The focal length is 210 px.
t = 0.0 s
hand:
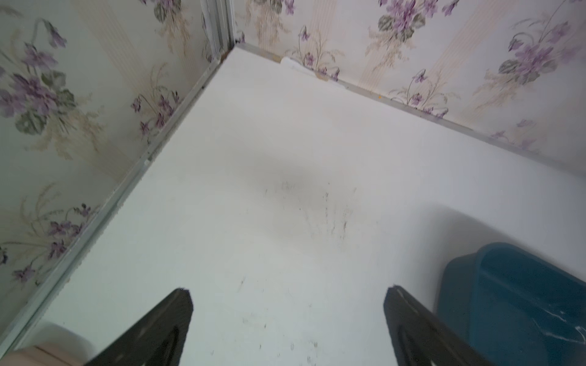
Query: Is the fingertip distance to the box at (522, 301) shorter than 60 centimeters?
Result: yes
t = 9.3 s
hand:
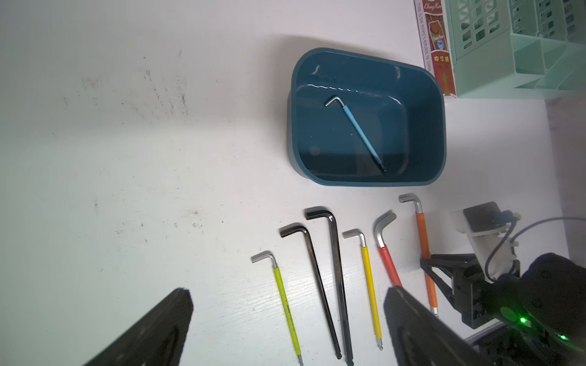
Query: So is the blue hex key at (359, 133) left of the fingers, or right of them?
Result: Easy: right.
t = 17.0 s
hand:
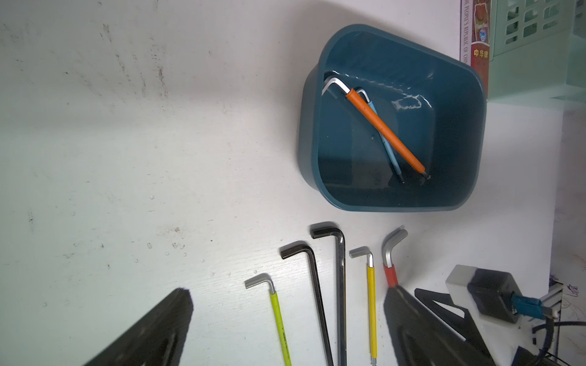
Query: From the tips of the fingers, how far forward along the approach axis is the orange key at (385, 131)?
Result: 20.2 centimeters.
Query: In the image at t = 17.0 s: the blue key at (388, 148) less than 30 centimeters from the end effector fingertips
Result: yes
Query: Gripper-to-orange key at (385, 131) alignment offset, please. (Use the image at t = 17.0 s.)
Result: You'd go 12.4 centimeters right and 2.1 centimeters up.
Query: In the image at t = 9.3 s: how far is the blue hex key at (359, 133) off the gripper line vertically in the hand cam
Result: That's 0.1 centimeters up, gripper frame.
